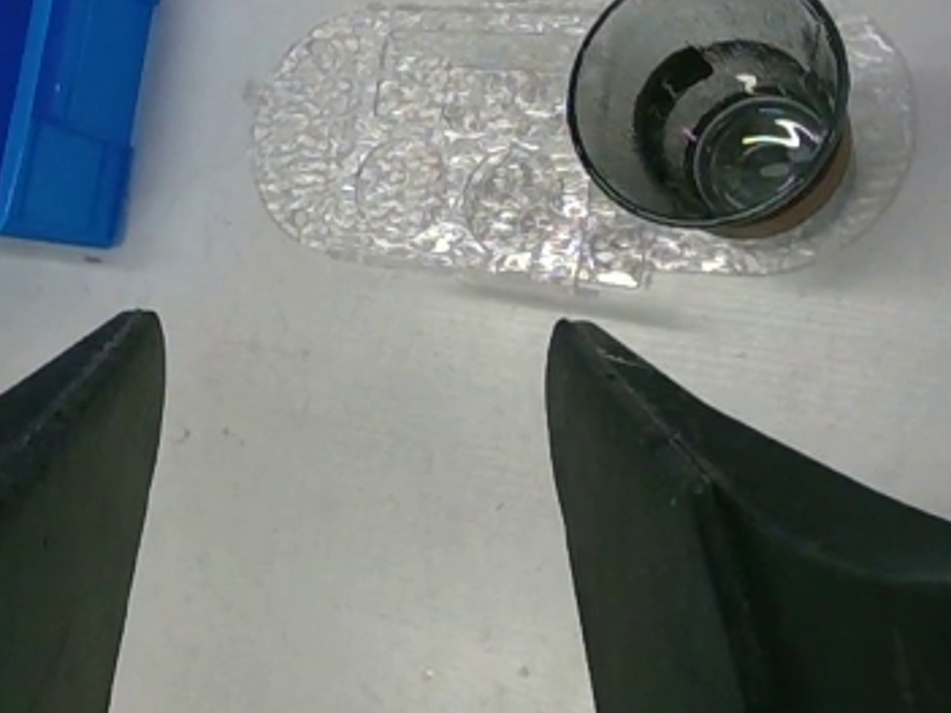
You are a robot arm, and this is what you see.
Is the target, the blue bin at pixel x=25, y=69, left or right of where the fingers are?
Left!
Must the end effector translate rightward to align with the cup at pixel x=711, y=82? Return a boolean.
True
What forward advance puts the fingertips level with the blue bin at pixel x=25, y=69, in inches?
The blue bin at pixel x=25, y=69: 11.5 inches.
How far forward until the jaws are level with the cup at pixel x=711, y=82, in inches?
It's 7.8 inches.
